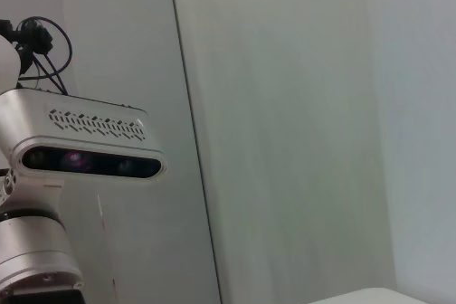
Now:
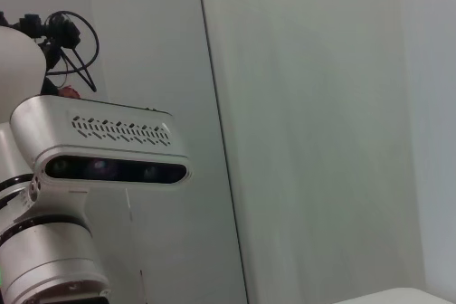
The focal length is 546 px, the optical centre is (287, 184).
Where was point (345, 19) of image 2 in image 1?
[317, 26]
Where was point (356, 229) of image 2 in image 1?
[328, 231]
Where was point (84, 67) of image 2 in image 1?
[56, 73]
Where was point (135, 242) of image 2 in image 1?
[107, 247]
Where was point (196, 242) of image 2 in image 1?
[170, 247]
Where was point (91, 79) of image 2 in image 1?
[63, 84]
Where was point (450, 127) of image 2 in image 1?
[417, 131]
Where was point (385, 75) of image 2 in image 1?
[356, 81]
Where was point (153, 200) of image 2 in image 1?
[126, 205]
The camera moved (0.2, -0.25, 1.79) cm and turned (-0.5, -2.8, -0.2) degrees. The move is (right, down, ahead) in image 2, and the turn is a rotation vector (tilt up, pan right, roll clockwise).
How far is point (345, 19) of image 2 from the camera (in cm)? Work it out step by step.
Same point in image 1: (317, 26)
Lens distortion: small
Corrected for the turn = (317, 26) rotated by (0.5, 2.8, 0.2) degrees = (345, 20)
Shift in y = 20 − 19 = 1 px, too small to triangulate
Estimated depth ≈ 104.0 cm
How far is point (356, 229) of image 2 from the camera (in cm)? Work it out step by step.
Same point in image 1: (328, 231)
Lens distortion: small
Corrected for the turn = (328, 231) rotated by (0.5, 2.8, 0.2) degrees = (355, 227)
Shift in y = 227 − 229 = -2 px, too small to triangulate
Estimated depth ≈ 111.1 cm
